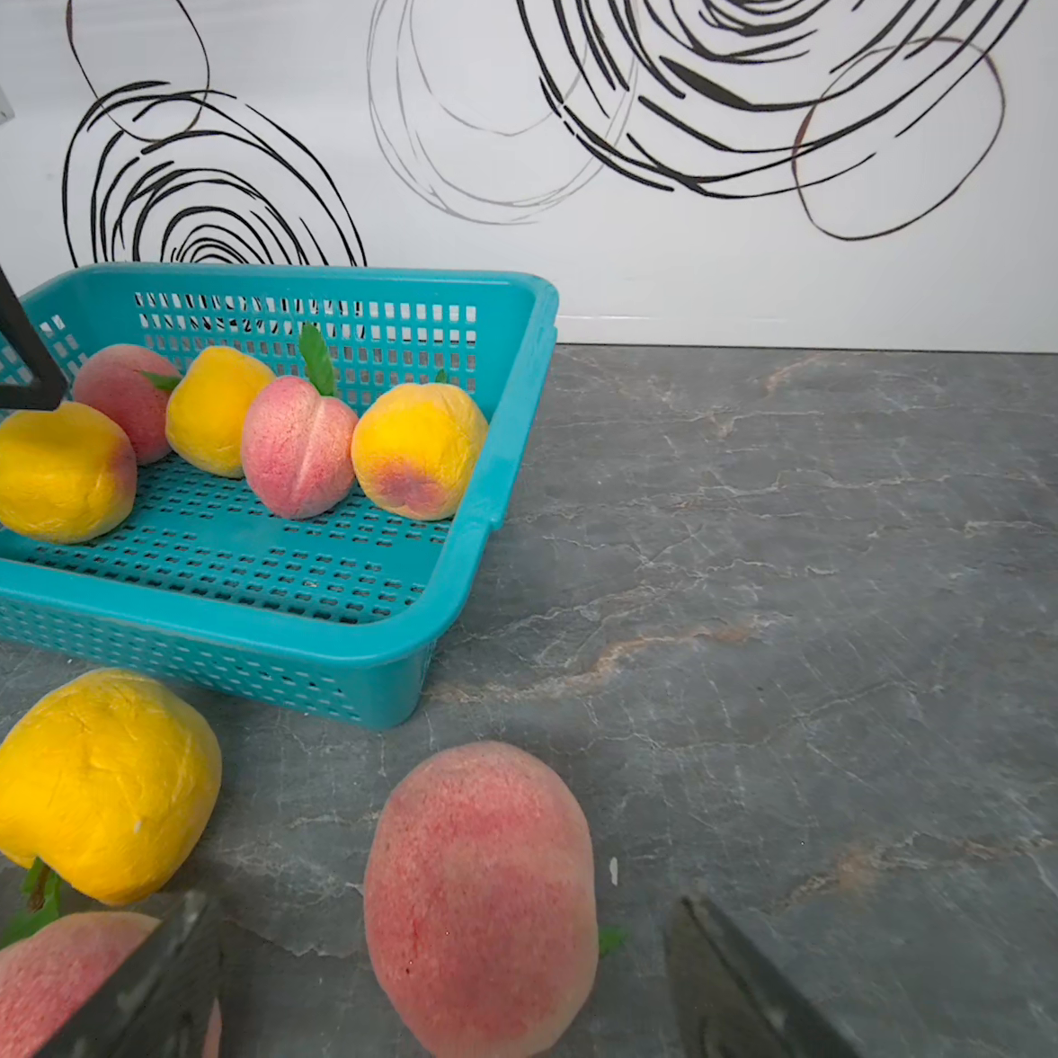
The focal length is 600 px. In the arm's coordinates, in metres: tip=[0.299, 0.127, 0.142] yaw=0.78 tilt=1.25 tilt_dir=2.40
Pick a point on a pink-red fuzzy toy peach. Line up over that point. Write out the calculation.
Pink-red fuzzy toy peach: at (484, 939)
Going straight down, the gripper lands at: (507, 982)
Error right in the picture: about -0.005 m
Error up in the picture: about 0.008 m
Picture right, in the arm's axes = (cos(yaw), sin(yaw)) = (cos(0.78), sin(0.78)) = (0.711, 0.703)
Picture up, in the arm's axes = (-sin(yaw), cos(yaw)) = (-0.703, 0.711)
Move = error right * picture right + error up * picture up = -0.005 * (0.711, 0.703) + 0.008 * (-0.703, 0.711) = (-0.009, 0.002) m
Goal = tip + move = (0.299, 0.127) + (-0.009, 0.002) = (0.290, 0.129) m
Length of the move = sqrt((-0.009)^2 + 0.002^2) = 0.009 m
Lined up before moving (within 0.02 m)? 0.009 < 0.02, so yes
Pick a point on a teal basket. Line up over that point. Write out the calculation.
Teal basket: at (333, 628)
Going straight down, the gripper lands at: (507, 982)
Error right in the picture: about -0.044 m
Error up in the picture: about 0.075 m
Picture right, in the arm's axes = (cos(yaw), sin(yaw)) = (cos(0.78), sin(0.78)) = (0.711, 0.703)
Picture up, in the arm's axes = (-sin(yaw), cos(yaw)) = (-0.703, 0.711)
Move = error right * picture right + error up * picture up = -0.044 * (0.711, 0.703) + 0.075 * (-0.703, 0.711) = (-0.084, 0.022) m
Goal = tip + move = (0.299, 0.127) + (-0.084, 0.022) = (0.215, 0.149) m
Length of the move = sqrt((-0.084)^2 + 0.022^2) = 0.087 m
Lined up before moving (within 0.02 m)? 0.087 >= 0.02, so no
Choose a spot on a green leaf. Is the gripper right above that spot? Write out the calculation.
Green leaf: at (315, 351)
Going straight down, the gripper lands at: (507, 982)
Error right in the picture: about -0.091 m
Error up in the picture: about 0.272 m
Picture right, in the arm's axes = (cos(yaw), sin(yaw)) = (cos(0.78), sin(0.78)) = (0.711, 0.703)
Picture up, in the arm's axes = (-sin(yaw), cos(yaw)) = (-0.703, 0.711)
Move = error right * picture right + error up * picture up = -0.091 * (0.711, 0.703) + 0.272 * (-0.703, 0.711) = (-0.256, 0.129) m
Goal = tip + move = (0.299, 0.127) + (-0.256, 0.129) = (0.043, 0.256) m
Length of the move = sqrt((-0.256)^2 + 0.129^2) = 0.287 m
Lined up (within 0.02 m)? 0.287 >= 0.02, so no
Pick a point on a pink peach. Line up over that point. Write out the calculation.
Pink peach: at (112, 386)
Going straight down, the gripper lands at: (507, 982)
Error right in the picture: about -0.232 m
Error up in the picture: about 0.293 m
Picture right, in the arm's axes = (cos(yaw), sin(yaw)) = (cos(0.78), sin(0.78)) = (0.711, 0.703)
Picture up, in the arm's axes = (-sin(yaw), cos(yaw)) = (-0.703, 0.711)
Move = error right * picture right + error up * picture up = -0.232 * (0.711, 0.703) + 0.293 * (-0.703, 0.711) = (-0.371, 0.045) m
Goal = tip + move = (0.299, 0.127) + (-0.371, 0.045) = (-0.072, 0.172) m
Length of the move = sqrt((-0.371)^2 + 0.045^2) = 0.374 m
Lined up before moving (within 0.02 m)? 0.374 >= 0.02, so no
